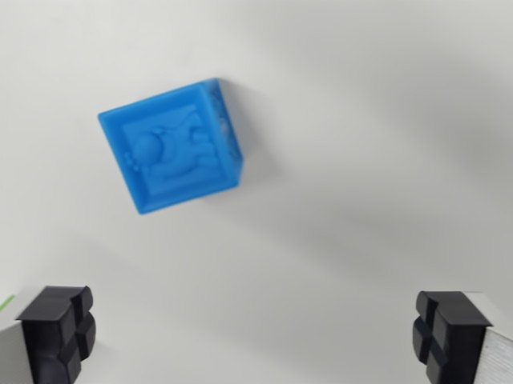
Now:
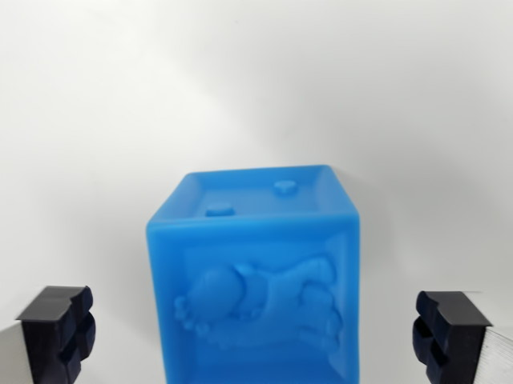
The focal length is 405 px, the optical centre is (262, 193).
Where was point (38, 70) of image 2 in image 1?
[32, 61]
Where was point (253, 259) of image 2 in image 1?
[160, 123]
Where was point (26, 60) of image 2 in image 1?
[24, 56]
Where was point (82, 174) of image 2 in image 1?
[72, 119]
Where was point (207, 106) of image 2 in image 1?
[134, 59]
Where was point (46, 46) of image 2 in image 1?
[34, 45]
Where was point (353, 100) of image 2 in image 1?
[219, 34]
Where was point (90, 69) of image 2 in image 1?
[61, 52]
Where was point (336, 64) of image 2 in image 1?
[202, 14]
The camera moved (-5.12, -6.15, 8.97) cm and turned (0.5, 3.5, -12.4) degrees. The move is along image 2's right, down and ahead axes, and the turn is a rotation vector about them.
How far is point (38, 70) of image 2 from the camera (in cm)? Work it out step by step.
In image 1: (32, 61)
Lens distortion: small
Corrected for the turn = (32, 61) rotated by (-0.5, -3.5, 12.4) degrees = (34, 10)
Shift in y = 10 - 70 = -60 px
Pixels from centre = 10 - 193 = -183 px
Depth = (focal length * move down - pixels from centre * move ahead) / shift = (405 * (-6.15) - (-183) * 8.97) / (-60) = (-2490.75 - (-1641.51)) / (-60) = -849.24 / (-60) = 14.2 cm
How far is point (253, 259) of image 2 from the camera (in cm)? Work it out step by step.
In image 1: (160, 123)
Lens distortion: small
Corrected for the turn = (160, 123) rotated by (-0.5, -3.5, 12.4) degrees = (151, 102)
Shift in y = 102 - 259 = -157 px
Pixels from centre = 102 - 193 = -91 px
Depth = (focal length * move down - pixels from centre * move ahead) / shift = (405 * (-6.15) - (-91) * 8.97) / (-157) = (-2490.75 - (-816.27)) / (-157) = -1674.48 / (-157) = 10.7 cm
